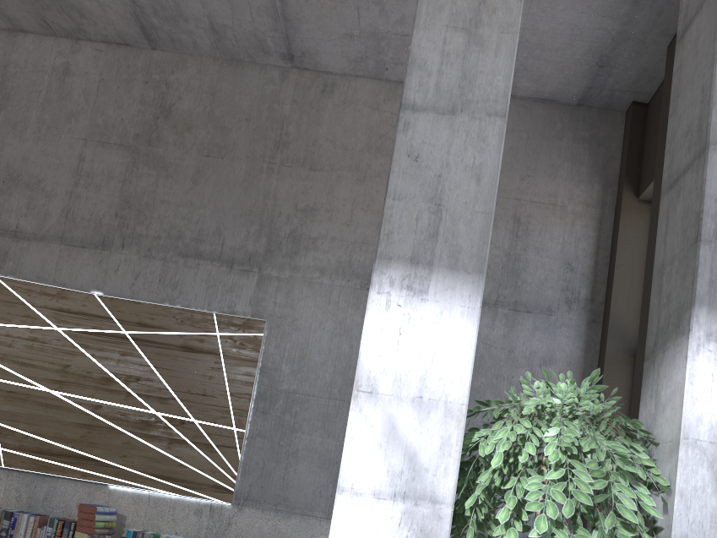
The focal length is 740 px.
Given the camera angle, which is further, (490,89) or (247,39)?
(247,39)

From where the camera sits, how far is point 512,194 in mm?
6389

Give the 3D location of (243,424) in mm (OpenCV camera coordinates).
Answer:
(-930, 1253, 5906)

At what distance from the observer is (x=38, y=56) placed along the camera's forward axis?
699cm

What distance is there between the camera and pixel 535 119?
6576mm

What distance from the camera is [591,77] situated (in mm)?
6172

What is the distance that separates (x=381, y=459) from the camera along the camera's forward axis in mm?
2503

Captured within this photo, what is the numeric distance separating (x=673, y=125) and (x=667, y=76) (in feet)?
8.27

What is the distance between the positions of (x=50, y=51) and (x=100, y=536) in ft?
14.1

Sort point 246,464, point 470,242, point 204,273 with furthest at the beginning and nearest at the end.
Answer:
point 204,273 > point 246,464 > point 470,242

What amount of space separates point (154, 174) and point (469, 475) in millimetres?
4782

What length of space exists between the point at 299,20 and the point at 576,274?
3.02 metres

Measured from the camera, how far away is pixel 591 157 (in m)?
6.45

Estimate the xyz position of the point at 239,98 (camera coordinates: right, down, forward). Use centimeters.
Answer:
(-104, -148, 677)

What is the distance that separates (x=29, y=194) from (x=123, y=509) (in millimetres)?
2846

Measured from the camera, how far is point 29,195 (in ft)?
21.7

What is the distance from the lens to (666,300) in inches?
114

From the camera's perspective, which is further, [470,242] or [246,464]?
[246,464]

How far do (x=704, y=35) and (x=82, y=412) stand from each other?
507cm

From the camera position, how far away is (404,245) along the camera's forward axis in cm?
272

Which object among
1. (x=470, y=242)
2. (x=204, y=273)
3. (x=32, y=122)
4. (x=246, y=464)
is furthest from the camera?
(x=32, y=122)

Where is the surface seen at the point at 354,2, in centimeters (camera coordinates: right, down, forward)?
(-3, -197, 581)

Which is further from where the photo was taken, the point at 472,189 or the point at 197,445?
the point at 197,445
